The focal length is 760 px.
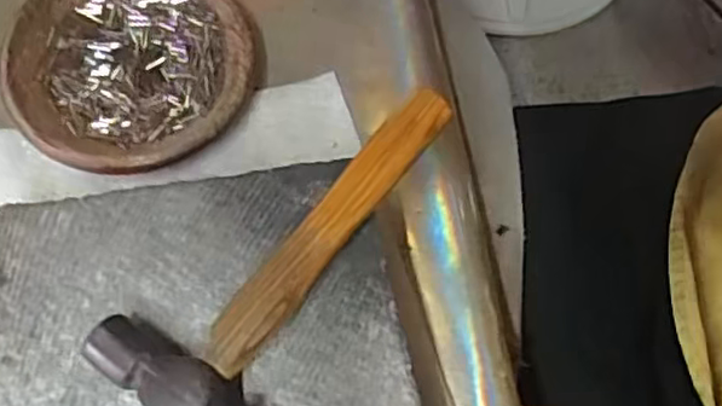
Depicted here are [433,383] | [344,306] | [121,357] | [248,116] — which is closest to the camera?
[121,357]

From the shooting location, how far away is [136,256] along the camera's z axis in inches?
11.11

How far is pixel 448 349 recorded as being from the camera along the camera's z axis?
1.079ft

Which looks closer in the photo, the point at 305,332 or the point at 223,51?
the point at 305,332

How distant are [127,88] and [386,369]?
7.47 inches

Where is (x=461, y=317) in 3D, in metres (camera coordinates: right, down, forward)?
(0.045, 0.051, 0.335)

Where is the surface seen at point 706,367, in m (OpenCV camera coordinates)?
(0.180, 0.086, 0.384)

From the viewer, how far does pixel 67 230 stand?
28.6cm

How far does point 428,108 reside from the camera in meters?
0.294

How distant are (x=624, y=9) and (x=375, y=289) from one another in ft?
2.771

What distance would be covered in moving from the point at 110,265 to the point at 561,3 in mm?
828

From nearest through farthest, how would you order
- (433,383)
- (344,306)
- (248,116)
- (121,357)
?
(121,357), (344,306), (433,383), (248,116)

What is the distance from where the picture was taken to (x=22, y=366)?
0.267m

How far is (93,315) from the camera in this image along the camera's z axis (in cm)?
27.3

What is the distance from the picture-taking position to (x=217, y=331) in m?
0.259

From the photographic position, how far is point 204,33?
0.373 m

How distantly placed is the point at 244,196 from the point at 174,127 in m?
0.082

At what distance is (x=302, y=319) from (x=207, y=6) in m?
0.181

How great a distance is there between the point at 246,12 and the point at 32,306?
0.176m

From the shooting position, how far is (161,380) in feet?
0.812

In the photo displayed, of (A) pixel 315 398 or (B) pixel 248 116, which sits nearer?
(A) pixel 315 398

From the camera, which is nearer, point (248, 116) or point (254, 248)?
point (254, 248)

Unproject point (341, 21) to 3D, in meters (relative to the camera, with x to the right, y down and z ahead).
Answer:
(-0.010, -0.094, 0.393)
